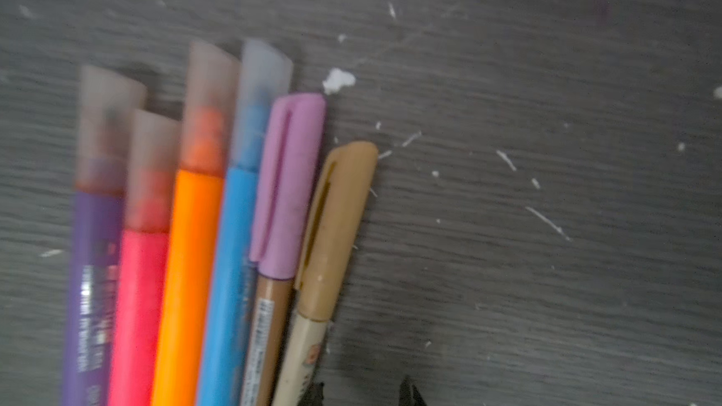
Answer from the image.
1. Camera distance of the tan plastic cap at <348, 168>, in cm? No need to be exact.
About 9 cm from the camera.
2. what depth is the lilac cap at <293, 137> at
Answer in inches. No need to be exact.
Maybe 3 in.
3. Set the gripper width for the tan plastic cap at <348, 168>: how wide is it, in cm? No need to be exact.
Looks like 2 cm.
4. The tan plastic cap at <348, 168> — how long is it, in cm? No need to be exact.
close to 6 cm
